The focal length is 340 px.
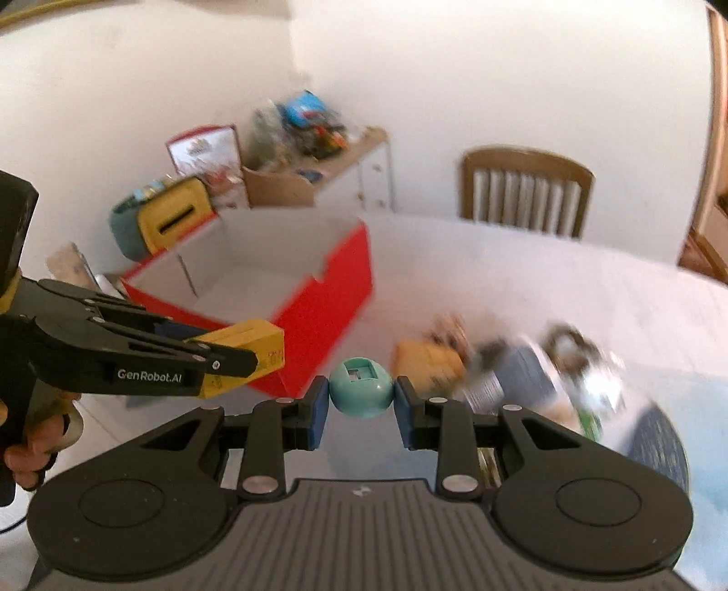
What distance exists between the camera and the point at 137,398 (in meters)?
0.364

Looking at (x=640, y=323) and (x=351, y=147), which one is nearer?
(x=640, y=323)

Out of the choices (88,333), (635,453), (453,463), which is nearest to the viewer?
(453,463)

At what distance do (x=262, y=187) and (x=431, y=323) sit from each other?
0.572 meters

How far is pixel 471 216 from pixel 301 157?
606 mm

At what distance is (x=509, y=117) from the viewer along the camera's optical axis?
0.955 meters

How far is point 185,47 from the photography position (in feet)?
2.032

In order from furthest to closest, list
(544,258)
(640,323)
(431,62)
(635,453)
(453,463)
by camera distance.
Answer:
(431,62) > (544,258) > (640,323) > (635,453) > (453,463)

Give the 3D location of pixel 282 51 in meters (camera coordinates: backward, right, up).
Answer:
(-0.978, -0.296, 0.947)

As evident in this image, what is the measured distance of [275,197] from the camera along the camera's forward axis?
776 mm

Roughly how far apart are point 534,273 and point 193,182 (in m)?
0.652

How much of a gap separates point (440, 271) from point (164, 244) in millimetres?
512

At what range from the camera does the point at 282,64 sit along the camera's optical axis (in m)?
1.003

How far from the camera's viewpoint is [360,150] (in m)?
1.030

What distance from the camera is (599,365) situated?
305 millimetres

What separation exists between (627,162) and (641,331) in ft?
3.053

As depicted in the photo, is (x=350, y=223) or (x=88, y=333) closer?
(x=88, y=333)

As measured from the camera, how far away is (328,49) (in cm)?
100.2

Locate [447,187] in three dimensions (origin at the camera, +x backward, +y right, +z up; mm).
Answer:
(-1217, 321, 453)

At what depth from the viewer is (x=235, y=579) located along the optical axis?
0.033 metres

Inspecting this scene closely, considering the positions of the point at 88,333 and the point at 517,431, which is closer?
the point at 517,431

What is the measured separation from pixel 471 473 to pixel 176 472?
5.9 cm

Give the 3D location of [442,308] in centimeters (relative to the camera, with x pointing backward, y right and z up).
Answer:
(-43.7, 10.4, -0.2)
